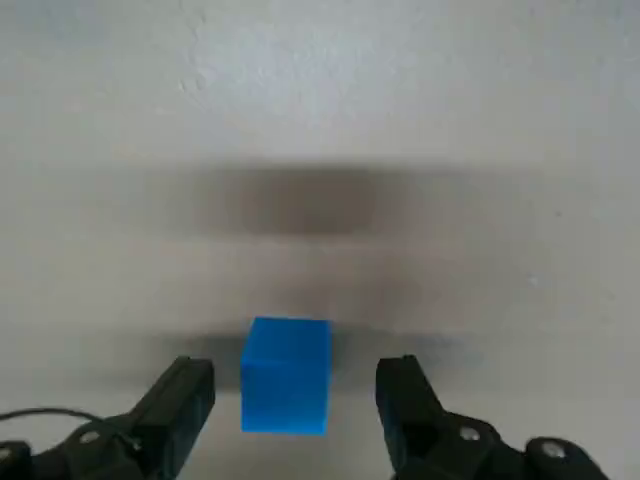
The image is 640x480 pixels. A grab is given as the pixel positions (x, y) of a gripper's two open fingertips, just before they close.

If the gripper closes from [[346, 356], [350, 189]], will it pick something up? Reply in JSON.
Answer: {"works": false, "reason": "finger_hits_object"}

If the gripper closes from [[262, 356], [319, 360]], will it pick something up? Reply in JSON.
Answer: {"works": false, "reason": "too_narrow"}

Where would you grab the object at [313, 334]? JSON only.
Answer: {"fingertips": [[229, 356], [352, 361]]}

